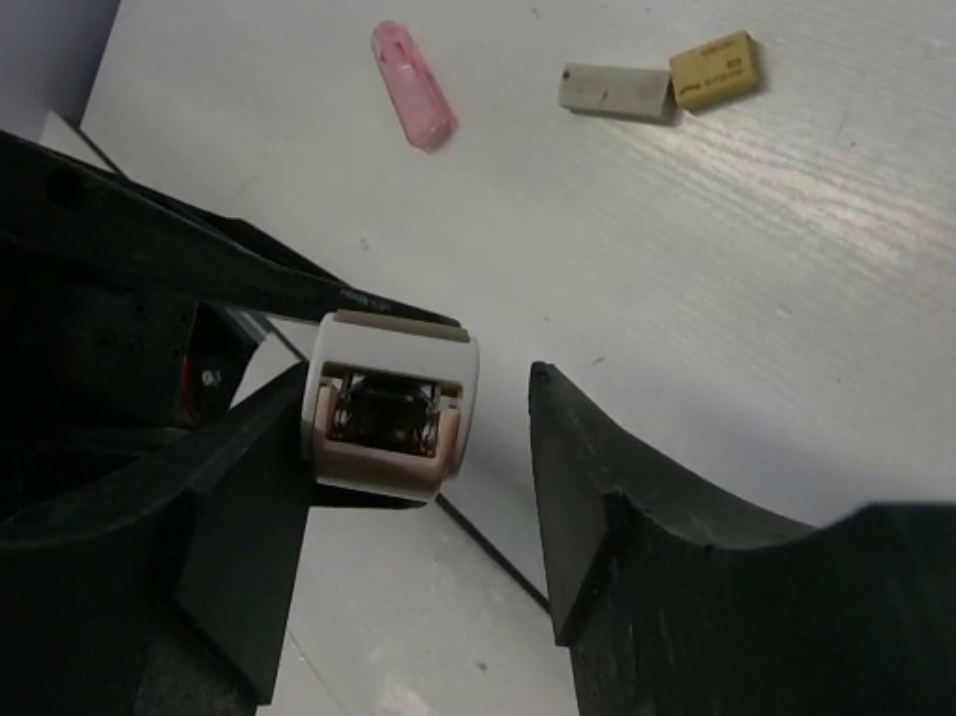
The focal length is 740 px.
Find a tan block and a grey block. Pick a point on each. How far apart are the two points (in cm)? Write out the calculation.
Tan block: at (711, 68), depth ~ 30.1 cm
Grey block: at (615, 90), depth ~ 32.9 cm
Difference across the image ~ 3.3 cm
Depth difference = 32.9 - 30.1 = 2.8 cm
Total distance = sqrt(difference across the image**2 + depth difference**2) = sqrt(3.3**2 + 2.8**2) = 4.3 cm
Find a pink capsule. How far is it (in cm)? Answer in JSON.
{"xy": [411, 85], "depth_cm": 40.7}
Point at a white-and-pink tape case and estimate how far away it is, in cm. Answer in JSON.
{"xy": [388, 403], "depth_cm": 12.3}
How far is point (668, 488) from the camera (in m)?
0.084
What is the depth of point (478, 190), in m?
0.384
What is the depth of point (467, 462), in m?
0.377
